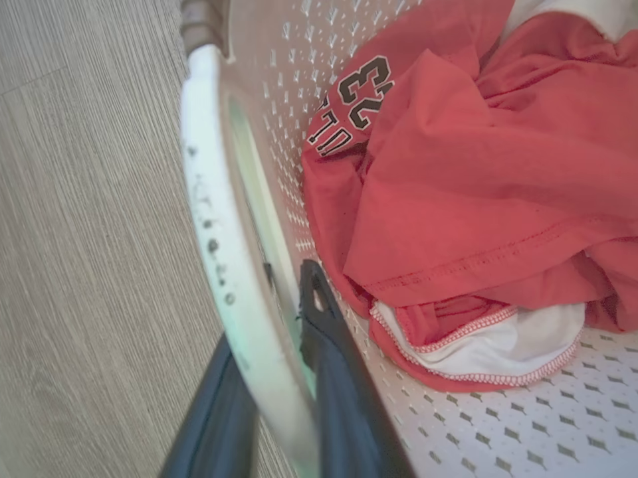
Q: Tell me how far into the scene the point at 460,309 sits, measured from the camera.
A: It's 17.1 cm away.
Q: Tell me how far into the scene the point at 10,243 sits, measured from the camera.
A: It's 23.8 cm away.
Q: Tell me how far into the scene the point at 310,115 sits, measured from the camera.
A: It's 16.1 cm away.
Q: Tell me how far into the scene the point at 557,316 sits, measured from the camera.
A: It's 17.5 cm away.
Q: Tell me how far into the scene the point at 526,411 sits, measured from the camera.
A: It's 15.8 cm away.
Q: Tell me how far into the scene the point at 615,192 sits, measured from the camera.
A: It's 13.7 cm away.
